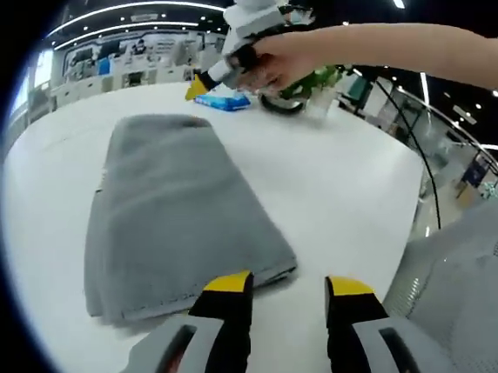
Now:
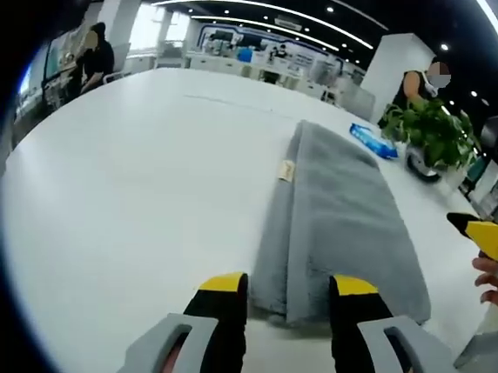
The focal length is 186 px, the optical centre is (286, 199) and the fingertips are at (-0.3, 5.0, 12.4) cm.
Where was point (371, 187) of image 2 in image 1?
[195, 149]
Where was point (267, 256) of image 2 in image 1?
[91, 268]
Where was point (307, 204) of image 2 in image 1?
[109, 204]
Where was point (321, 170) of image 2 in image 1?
[131, 163]
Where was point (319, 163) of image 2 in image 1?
[130, 156]
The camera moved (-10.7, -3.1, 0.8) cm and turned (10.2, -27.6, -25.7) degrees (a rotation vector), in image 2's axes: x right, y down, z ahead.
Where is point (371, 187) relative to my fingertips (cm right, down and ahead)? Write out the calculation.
In image 1: (195, 149)
Lens distortion: too large to triangulate
Depth ≈ 25.2 cm
Right of the camera ≈ 12.5 cm
Down from the camera ≈ -1.8 cm
Offset = (right, down, depth) - fingertips = (12.5, -1.8, 25.2) - (-0.3, 5.0, 12.4) = (12.8, -6.8, 12.8) cm
Between the fingers? no
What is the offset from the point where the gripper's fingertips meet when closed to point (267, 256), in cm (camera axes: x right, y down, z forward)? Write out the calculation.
In image 1: (91, 268)
Lens distortion: too large to triangulate
Depth ≈ 13.1 cm
Right of the camera ≈ -1.4 cm
Down from the camera ≈ 4.2 cm
Offset = (right, down, depth) - fingertips = (-1.4, 4.2, 13.1) - (-0.3, 5.0, 12.4) = (-1.1, -0.8, 0.7) cm
Between the fingers? maybe
